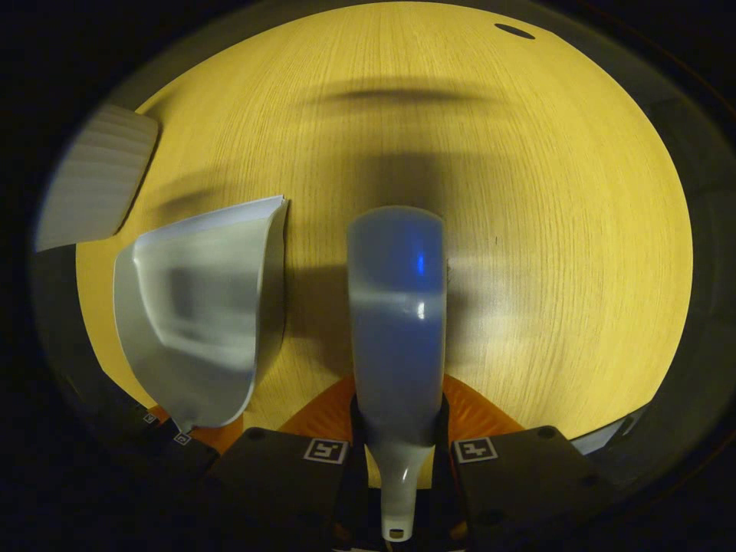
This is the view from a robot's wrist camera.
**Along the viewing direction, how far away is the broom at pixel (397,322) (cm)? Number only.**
7.7

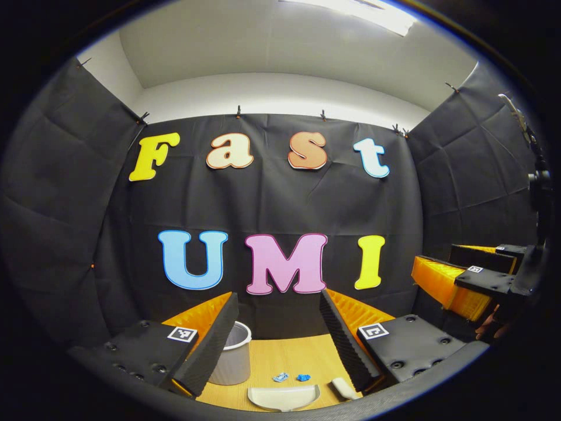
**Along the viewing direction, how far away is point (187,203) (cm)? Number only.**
72.3

